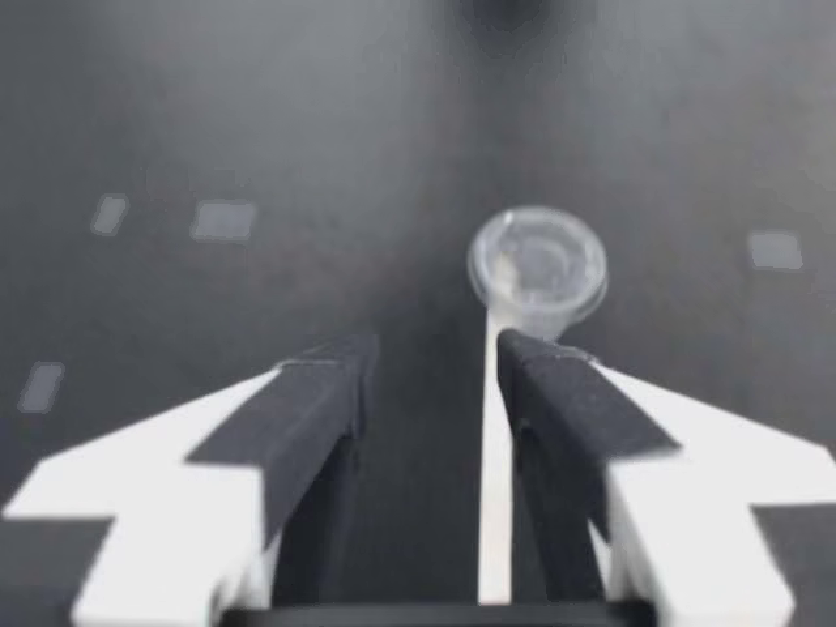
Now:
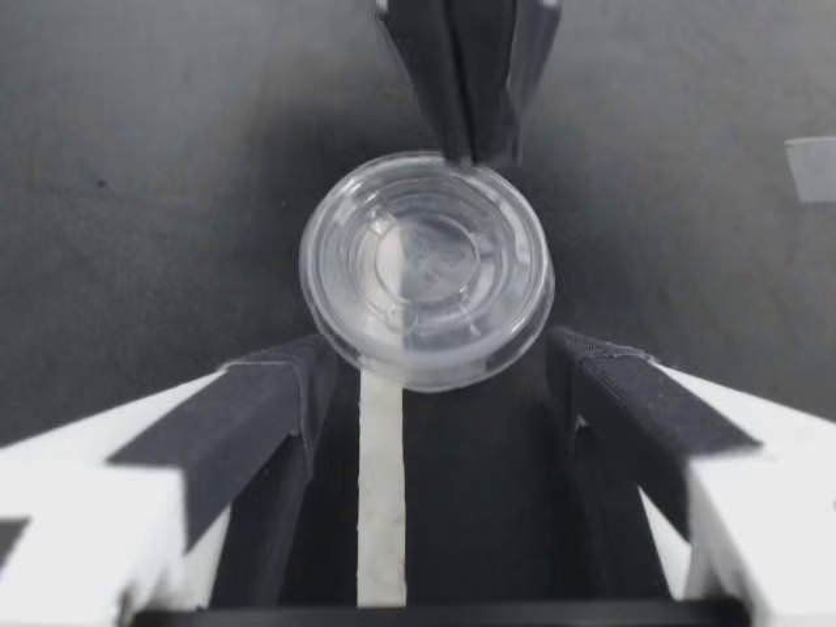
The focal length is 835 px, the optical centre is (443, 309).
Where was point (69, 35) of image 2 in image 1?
[317, 135]
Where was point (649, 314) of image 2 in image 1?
[659, 318]
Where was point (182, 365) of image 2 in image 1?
[384, 320]
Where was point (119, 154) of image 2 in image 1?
[347, 204]
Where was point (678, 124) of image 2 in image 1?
[683, 216]
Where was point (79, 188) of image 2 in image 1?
[323, 221]
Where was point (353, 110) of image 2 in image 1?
[487, 192]
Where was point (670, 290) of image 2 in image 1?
[672, 306]
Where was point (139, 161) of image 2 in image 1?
[359, 209]
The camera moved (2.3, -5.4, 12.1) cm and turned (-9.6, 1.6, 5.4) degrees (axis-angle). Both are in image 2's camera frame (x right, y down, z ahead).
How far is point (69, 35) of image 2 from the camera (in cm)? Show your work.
Match in image 1: (317, 135)
Lens distortion: small
Without the rotation = (317, 135) rotated by (9.6, -1.6, -5.4) degrees = (263, -4)
Disparity in x = 263 - 69 = 194 px
Pixels from centre = 263 - 443 = -180 px
Depth = (focal length * move right - pixels from centre * move ahead) / disparity = (835 * 2.3 - (-180) * 12.1) / 194 = (1920.5 - (-2178)) / 194 = 4098.5 / 194 = 21.1 cm
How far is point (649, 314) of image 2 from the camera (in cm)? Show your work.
Match in image 1: (659, 318)
Lens distortion: small
Without the rotation = (659, 318) rotated by (9.6, -1.6, -5.4) degrees = (630, 158)
Disparity in y = 158 - 314 = -156 px
Pixels from centre = 158 - 309 = -151 px
Depth = (focal length * move down - pixels from centre * move ahead) / disparity = (835 * (-5.4) - (-151) * 12.1) / (-156) = (-4509 - (-1827.1)) / (-156) = -2681.9 / (-156) = 17.2 cm
